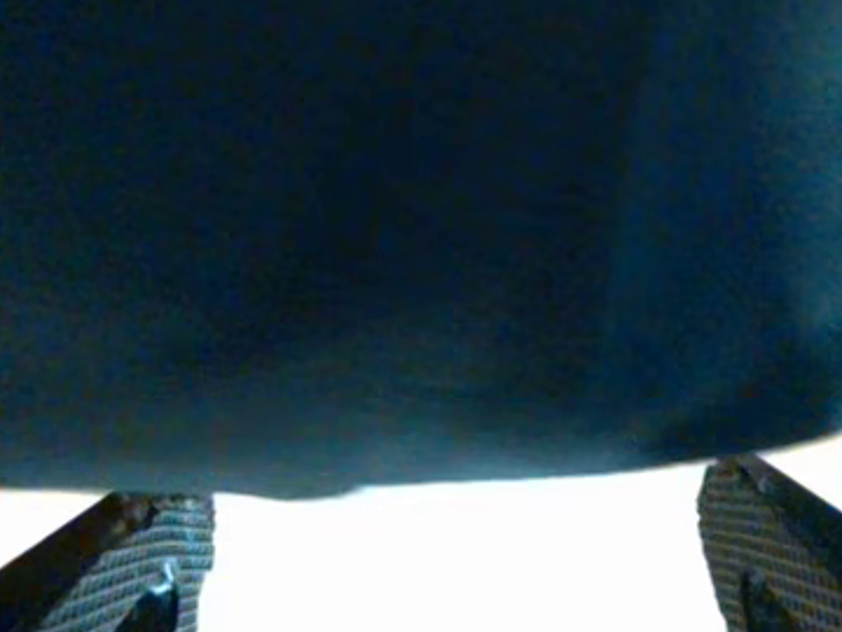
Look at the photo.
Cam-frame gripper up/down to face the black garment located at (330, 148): up
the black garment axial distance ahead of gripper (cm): 0.6
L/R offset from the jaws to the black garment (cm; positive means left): 1.3
